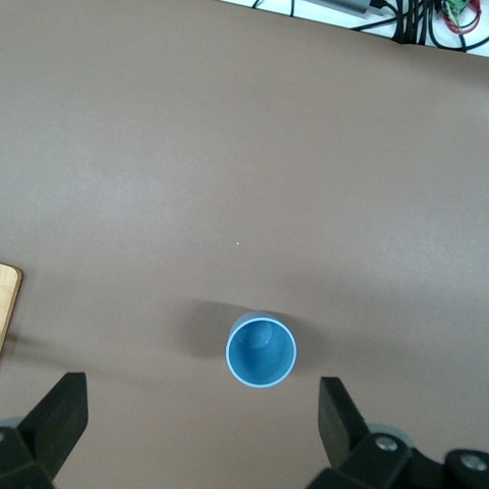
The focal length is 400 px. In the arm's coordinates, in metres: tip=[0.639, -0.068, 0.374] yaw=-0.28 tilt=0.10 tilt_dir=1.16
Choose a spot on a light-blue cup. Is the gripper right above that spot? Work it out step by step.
Light-blue cup: at (262, 350)
Where the gripper would land: (218, 295)
Gap right in the picture: about 0.058 m
Gap up in the picture: about -0.074 m
Picture right, in the arm's axes = (cos(yaw), sin(yaw)) = (cos(-0.28), sin(-0.28)) = (0.961, -0.276)
Picture up, in the arm's axes = (-sin(yaw), cos(yaw)) = (0.276, 0.961)
Move = gap right * picture right + gap up * picture up = 0.058 * (0.961, -0.276) + (-0.074) * (0.276, 0.961) = (0.035, -0.087) m
Goal = tip + move = (0.639, -0.068) + (0.035, -0.087) = (0.674, -0.155) m
Length of the move = sqrt(0.035^2 + (-0.087)^2) = 0.094 m
Lined up (within 0.02 m)? 0.094 >= 0.02, so no
